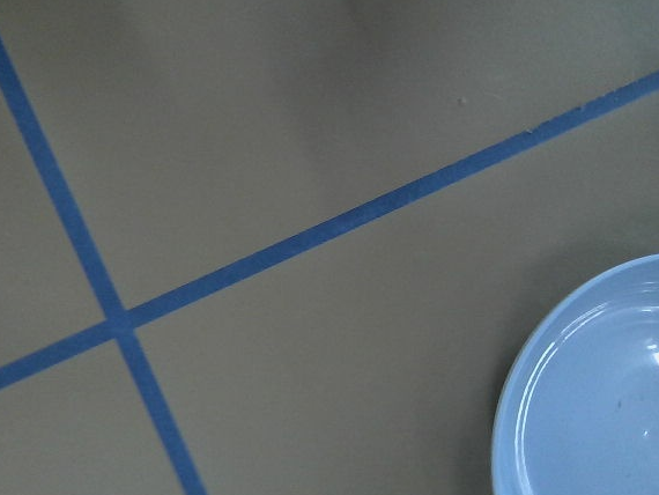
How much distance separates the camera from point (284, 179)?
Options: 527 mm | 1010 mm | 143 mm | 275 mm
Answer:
275 mm
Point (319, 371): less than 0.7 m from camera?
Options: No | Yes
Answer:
Yes
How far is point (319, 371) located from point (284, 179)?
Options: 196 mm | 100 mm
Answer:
100 mm
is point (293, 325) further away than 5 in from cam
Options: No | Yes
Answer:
Yes
